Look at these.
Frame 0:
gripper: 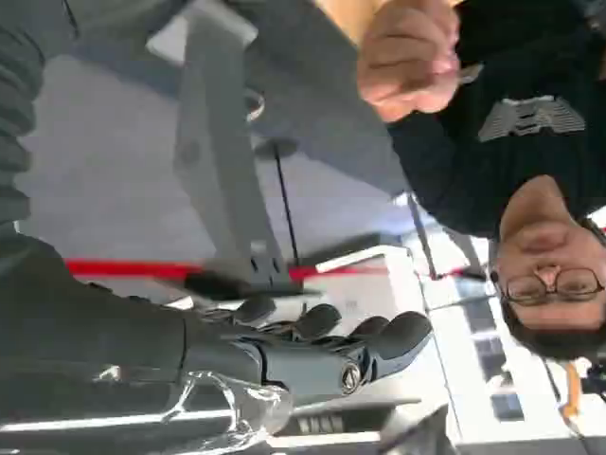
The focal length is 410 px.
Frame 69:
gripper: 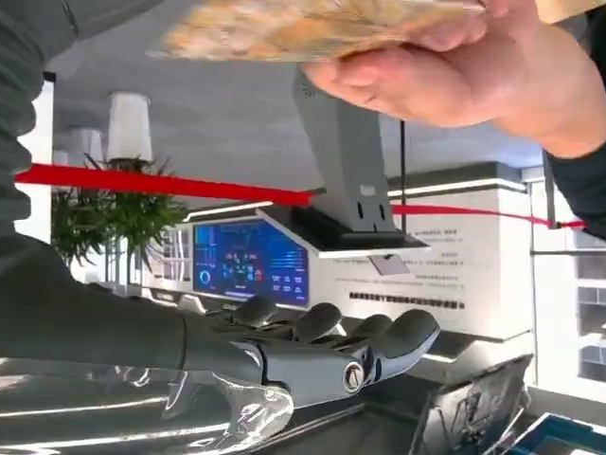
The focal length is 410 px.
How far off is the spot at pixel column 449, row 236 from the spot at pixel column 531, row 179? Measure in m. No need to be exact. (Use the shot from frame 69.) 1.5 metres
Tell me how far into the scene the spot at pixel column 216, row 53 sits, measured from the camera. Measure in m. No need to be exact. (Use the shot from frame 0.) 1.5 metres
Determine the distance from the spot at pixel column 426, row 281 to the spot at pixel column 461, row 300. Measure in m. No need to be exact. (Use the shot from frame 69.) 0.6 metres
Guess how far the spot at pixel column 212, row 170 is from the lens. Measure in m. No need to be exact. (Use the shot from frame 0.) 1.3 metres
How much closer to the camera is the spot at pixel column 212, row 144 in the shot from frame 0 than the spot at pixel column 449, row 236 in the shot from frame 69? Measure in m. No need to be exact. 4.6 metres
